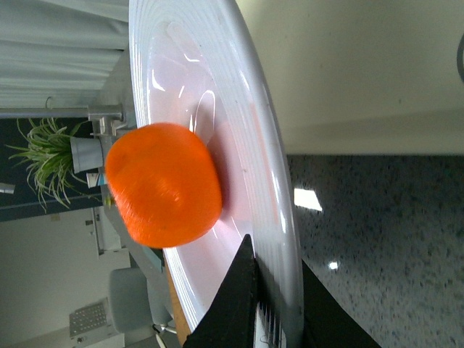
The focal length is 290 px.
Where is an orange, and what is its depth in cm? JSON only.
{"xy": [163, 181], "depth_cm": 14.1}
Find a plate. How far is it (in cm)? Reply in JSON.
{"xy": [199, 77], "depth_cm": 15.3}
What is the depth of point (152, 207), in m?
0.139
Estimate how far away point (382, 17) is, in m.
0.151
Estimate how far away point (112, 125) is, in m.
0.859
